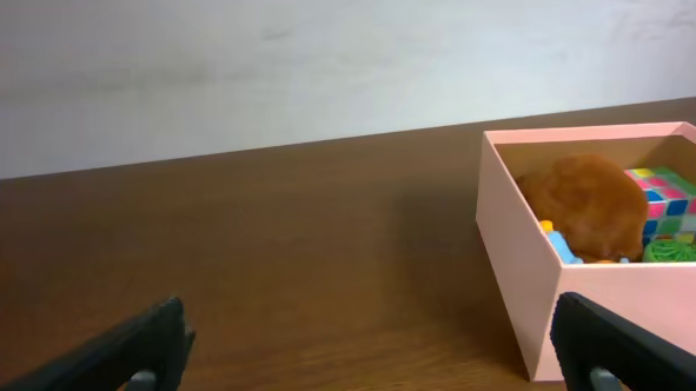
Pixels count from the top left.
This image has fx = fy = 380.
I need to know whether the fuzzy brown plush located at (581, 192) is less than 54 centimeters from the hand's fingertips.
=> Yep
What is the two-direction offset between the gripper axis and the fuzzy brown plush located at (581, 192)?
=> 17.7 centimeters right, 8.1 centimeters down
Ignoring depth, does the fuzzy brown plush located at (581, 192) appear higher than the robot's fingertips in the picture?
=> Yep
